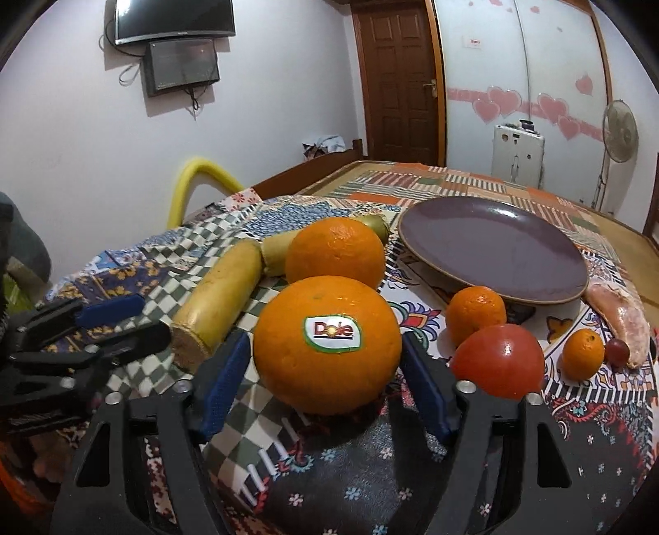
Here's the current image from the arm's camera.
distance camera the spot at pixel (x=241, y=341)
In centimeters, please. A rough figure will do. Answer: roughly 10 cm
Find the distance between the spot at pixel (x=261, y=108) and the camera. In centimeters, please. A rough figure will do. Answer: roughly 138 cm
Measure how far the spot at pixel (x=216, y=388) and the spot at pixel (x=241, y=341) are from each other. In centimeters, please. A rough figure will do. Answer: roughly 3 cm
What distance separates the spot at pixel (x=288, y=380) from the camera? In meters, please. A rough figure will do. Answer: roughly 0.08 m
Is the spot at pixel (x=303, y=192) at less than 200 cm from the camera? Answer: yes
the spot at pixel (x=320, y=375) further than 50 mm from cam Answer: yes
